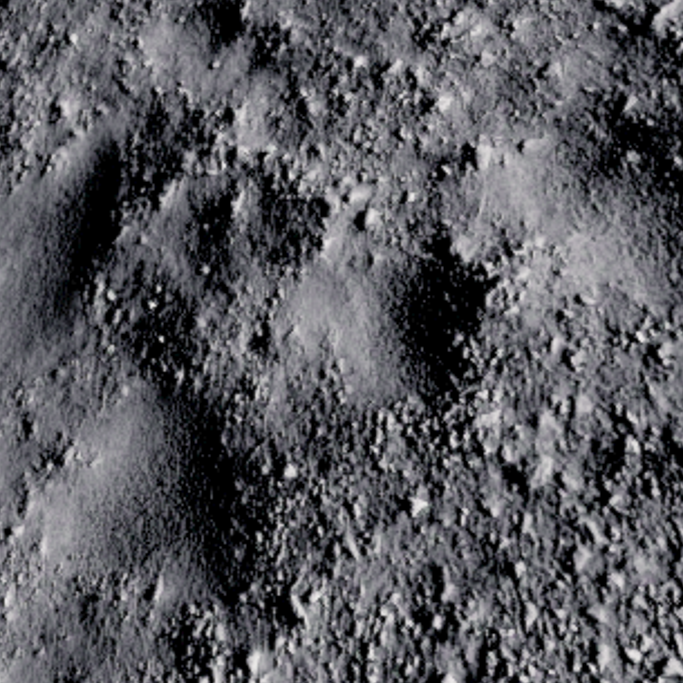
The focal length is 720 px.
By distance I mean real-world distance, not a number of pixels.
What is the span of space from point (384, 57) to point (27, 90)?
2261 millimetres

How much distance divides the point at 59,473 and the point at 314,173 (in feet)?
6.08

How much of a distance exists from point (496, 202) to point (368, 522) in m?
1.44

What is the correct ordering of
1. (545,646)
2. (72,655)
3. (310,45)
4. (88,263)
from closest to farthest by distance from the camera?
1. (545,646)
2. (72,655)
3. (88,263)
4. (310,45)

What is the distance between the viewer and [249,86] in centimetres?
387

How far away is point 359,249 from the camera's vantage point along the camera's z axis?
3248mm

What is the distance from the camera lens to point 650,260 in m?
2.92

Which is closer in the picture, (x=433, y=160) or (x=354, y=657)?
(x=354, y=657)

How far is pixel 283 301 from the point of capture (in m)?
3.22

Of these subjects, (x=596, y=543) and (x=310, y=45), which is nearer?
(x=596, y=543)

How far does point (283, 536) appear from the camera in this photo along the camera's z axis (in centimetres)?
273

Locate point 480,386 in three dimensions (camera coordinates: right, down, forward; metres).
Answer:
(0.49, 0.18, 2.84)

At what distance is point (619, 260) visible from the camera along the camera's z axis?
294cm

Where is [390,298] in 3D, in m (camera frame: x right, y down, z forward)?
(0.18, -0.17, 3.10)

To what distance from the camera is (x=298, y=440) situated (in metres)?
2.90

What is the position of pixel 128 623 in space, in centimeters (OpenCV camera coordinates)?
(-86, 113, 269)

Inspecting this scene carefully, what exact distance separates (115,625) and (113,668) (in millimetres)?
161

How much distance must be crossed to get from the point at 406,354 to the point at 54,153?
2.49 metres

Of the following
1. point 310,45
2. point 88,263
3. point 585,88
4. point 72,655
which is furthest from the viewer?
point 310,45

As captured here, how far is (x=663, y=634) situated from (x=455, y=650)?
0.61 meters

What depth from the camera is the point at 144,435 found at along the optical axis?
3.07 metres

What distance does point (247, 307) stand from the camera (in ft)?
10.7

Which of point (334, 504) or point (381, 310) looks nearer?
point (334, 504)
